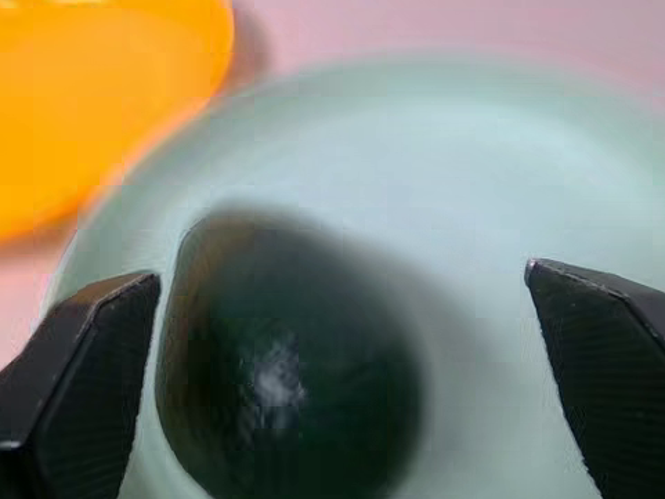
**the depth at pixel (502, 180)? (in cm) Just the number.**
16.3

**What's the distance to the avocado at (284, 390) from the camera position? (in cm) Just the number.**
9.0

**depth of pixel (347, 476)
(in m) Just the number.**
0.092

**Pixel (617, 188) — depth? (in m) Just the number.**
0.155

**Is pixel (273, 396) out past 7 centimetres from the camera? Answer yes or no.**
yes

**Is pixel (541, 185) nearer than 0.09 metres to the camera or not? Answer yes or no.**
no

